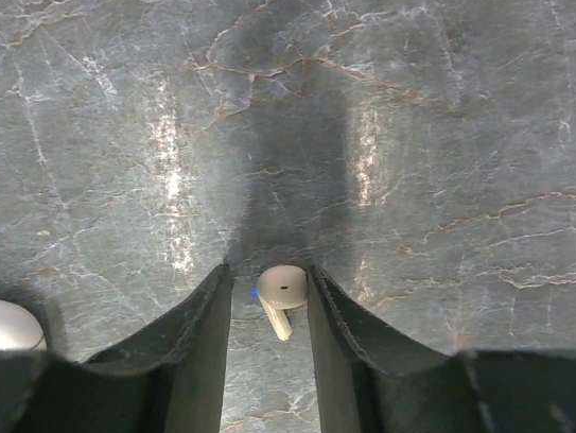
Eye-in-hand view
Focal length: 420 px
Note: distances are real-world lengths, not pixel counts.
distance between point [13, 132] and point [236, 243] = 3.3 in.
point [513, 64] distance from viewpoint = 5.0 in.
lens-to-point [236, 243] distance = 5.9 in.
direct distance point [213, 352]–point [513, 64] = 4.8 in.
point [231, 358] to point [49, 86] straight line = 4.7 in.
point [231, 358] z-depth = 6.5 in.
point [213, 352] distance to camera = 4.4 in.
